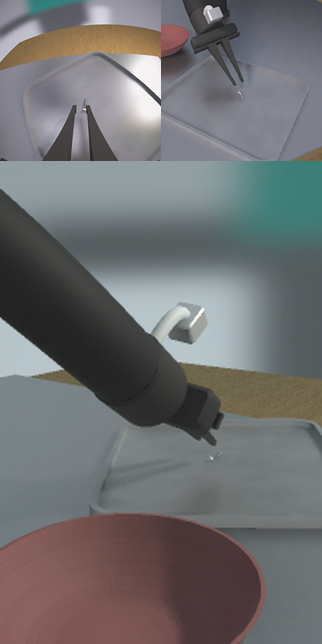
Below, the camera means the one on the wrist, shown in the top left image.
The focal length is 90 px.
The camera is separated from the bolt at (84, 105) by 17.0 cm.
The camera is separated from pixel (131, 108) by 15.4 cm.
The camera is separated from the tray at (112, 107) by 16.3 cm.
